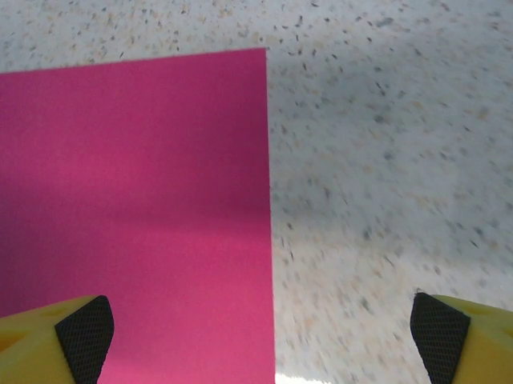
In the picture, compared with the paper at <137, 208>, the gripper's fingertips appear lower.
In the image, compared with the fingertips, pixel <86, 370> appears lower.
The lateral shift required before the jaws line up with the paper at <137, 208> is 2.4 inches to the left.
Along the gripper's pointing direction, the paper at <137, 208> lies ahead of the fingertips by 2.7 inches.
